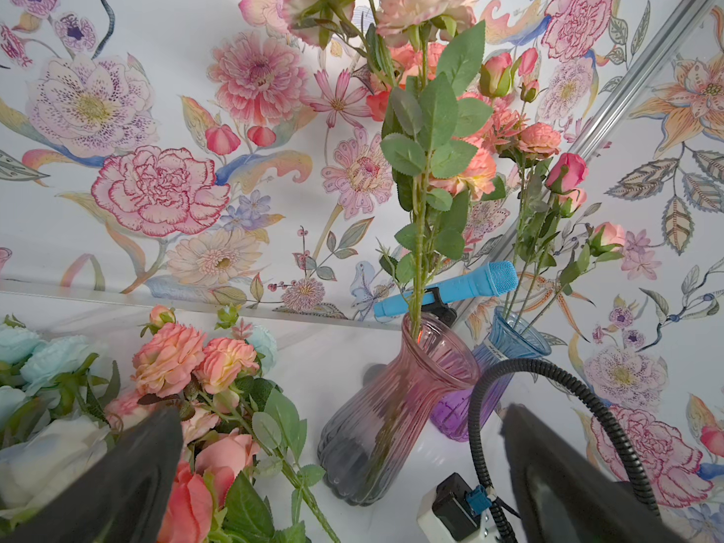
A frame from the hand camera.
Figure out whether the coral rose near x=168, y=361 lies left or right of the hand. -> Left
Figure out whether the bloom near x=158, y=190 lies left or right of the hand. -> Left
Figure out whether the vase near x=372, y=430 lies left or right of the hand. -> Right
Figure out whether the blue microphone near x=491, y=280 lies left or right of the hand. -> Right
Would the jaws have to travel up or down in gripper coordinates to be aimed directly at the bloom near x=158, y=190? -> Down
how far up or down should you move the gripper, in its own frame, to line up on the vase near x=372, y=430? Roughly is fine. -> 26 cm down
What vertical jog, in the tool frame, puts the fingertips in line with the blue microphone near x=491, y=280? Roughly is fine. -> 18 cm down
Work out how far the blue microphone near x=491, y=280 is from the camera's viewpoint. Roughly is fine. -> Roughly 48 cm
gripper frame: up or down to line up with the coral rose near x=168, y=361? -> Down
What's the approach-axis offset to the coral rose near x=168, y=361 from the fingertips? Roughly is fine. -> Roughly 16 cm
